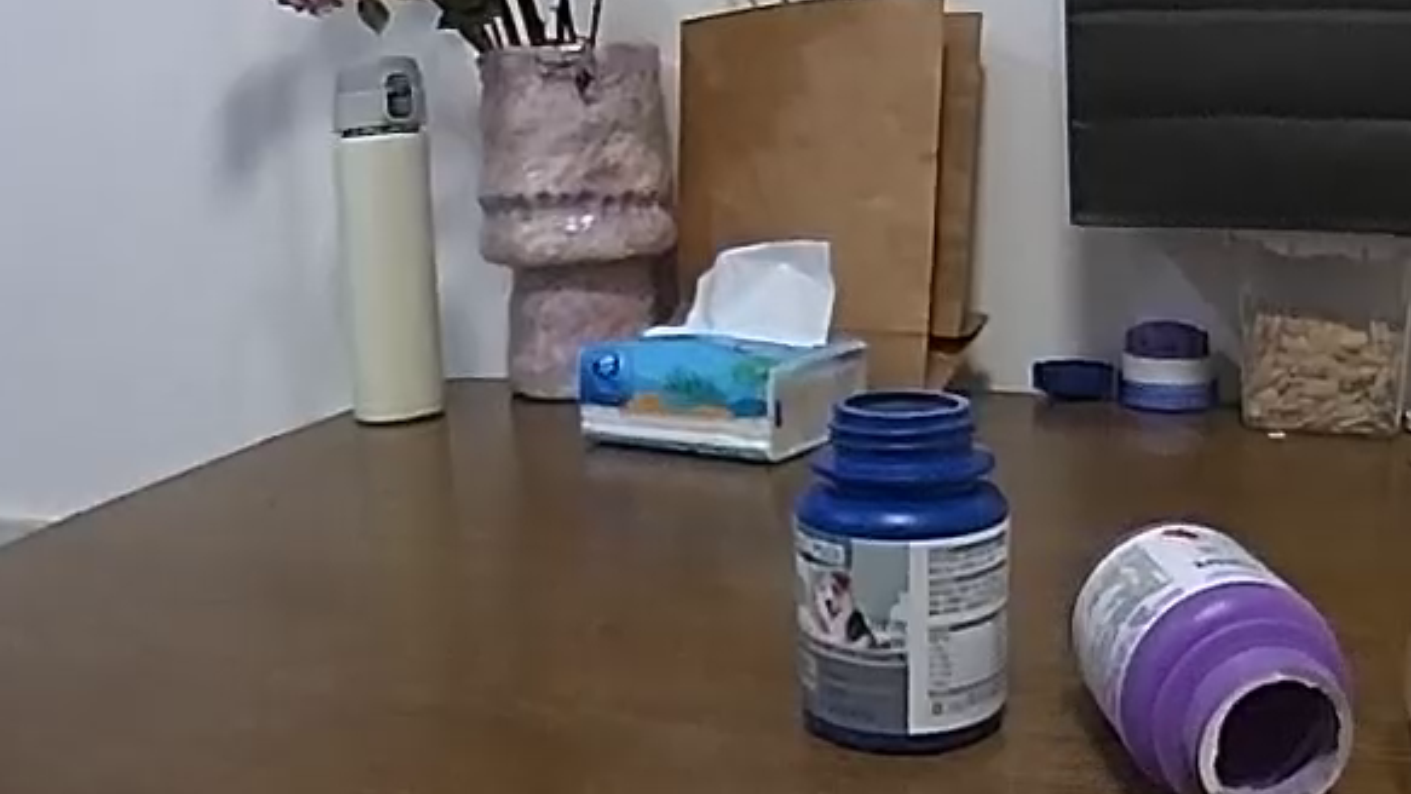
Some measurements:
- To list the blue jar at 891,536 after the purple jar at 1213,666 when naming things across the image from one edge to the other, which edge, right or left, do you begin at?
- Right.
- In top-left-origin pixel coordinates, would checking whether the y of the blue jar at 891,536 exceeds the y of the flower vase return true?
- Yes.
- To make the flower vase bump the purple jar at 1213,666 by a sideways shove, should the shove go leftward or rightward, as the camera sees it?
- Rightward.
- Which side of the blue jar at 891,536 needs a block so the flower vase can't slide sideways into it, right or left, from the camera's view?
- Left.
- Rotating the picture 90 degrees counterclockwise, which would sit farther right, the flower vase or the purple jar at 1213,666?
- The purple jar.
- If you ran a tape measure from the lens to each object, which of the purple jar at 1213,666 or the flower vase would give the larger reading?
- The flower vase.
